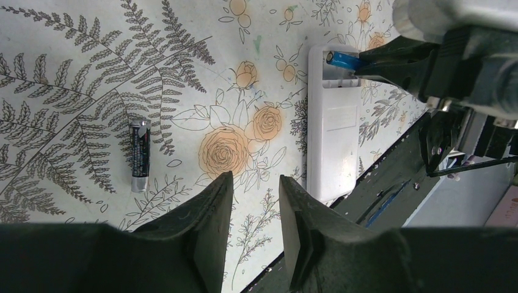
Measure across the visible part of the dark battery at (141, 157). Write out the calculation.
Real span ≈ 4.2 cm
Endpoints: (141, 119), (141, 192)
Span in the image = 192 − 119 = 73 px
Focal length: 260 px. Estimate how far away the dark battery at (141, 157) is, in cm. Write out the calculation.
Depth = focal length × real span / span in the image = 260 × 4.2 / 73 = 15.0 cm
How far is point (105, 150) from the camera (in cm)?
14.4
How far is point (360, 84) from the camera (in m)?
0.230
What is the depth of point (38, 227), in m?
0.034
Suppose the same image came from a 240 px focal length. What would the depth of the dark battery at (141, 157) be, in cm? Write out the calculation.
Depth = focal length × real span / span in the image = 240 × 4.2 / 73 = 13.8 cm
